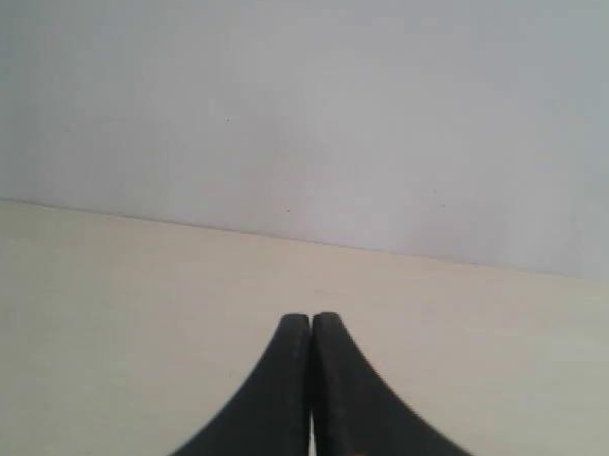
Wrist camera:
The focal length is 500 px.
Please estimate how far the spot at (35, 167) lies from the wall at (306, 107). Answer: 42.1 centimeters
Is it the spot at (12, 299) or the spot at (338, 107) that's closer to the camera? Answer: the spot at (12, 299)
Please tell me whether the wall at (306, 107) or the spot at (130, 214) is farther from the camera. Answer: the spot at (130, 214)
From where this photo was taken, how far away is the spot at (35, 167)? Answer: 75.1 centimeters
Find the real distance, not the image one, between the spot at (338, 107) and the spot at (573, 49). Answer: 27.3 centimeters
How much distance separates the camera from the spot at (573, 49)? Answer: 56.5 centimeters
